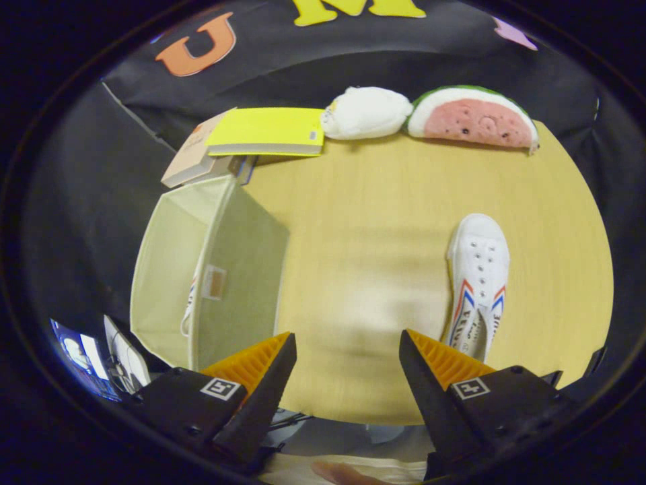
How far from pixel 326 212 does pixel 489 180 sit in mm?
315

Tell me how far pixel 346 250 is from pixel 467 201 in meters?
0.22

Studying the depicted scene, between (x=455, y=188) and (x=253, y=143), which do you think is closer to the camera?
(x=455, y=188)

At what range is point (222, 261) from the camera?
0.735 feet

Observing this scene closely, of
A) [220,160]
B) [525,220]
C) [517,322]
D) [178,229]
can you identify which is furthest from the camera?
[220,160]

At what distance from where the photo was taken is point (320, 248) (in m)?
0.34

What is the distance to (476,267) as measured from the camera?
0.22 meters

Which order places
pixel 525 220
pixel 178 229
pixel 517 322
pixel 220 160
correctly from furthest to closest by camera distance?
pixel 220 160, pixel 178 229, pixel 525 220, pixel 517 322

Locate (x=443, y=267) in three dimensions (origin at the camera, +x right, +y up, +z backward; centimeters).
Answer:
(16.6, -3.9, -26.7)

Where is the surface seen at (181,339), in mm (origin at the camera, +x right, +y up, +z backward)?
(-275, -201, -300)

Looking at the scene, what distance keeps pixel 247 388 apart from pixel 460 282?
10.13 inches

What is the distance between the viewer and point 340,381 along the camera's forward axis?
0.24 metres

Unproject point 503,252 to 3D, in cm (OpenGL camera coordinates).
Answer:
(23.7, -1.4, -21.3)

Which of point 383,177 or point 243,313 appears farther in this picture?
point 383,177

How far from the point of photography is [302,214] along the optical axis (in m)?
0.39

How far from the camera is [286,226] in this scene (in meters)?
0.39

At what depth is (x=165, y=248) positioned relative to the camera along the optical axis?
1.000 feet

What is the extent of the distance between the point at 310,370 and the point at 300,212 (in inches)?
11.84

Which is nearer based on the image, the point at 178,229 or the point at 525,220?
the point at 525,220

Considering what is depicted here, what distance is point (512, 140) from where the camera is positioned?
0.802 ft

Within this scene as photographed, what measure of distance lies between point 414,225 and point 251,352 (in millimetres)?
292

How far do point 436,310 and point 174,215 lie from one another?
0.45 m

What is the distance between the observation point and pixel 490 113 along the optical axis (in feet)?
0.73
